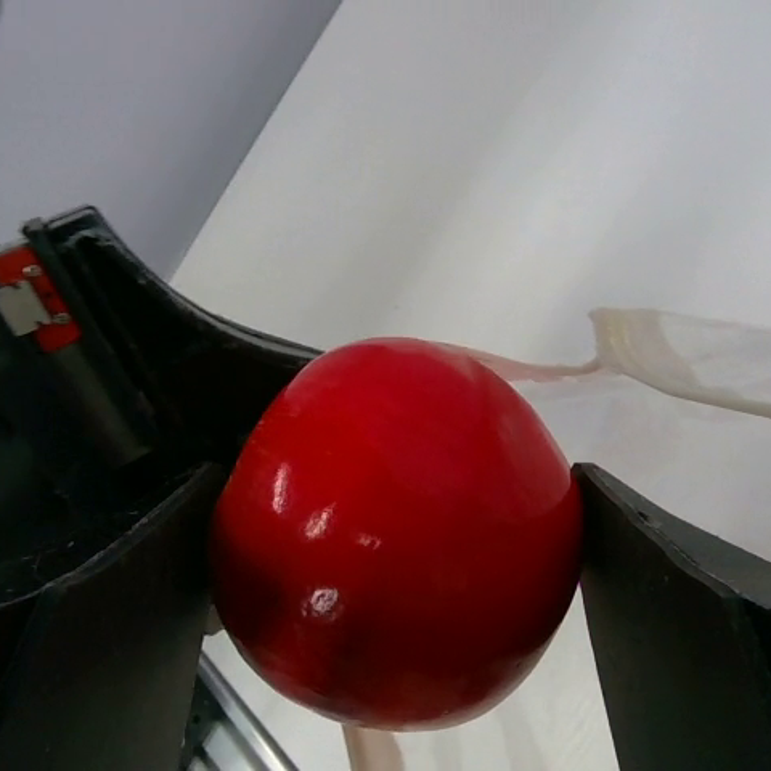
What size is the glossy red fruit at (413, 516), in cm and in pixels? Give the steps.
Real span ≈ 7.0 cm
Edge pixels: (301, 703), (497, 377)
Span in the image = √((497 - 301)² + (703 - 377)²) = 380 px
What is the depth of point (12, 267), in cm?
11.4
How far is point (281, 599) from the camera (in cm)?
10.7
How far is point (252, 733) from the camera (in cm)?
43.6
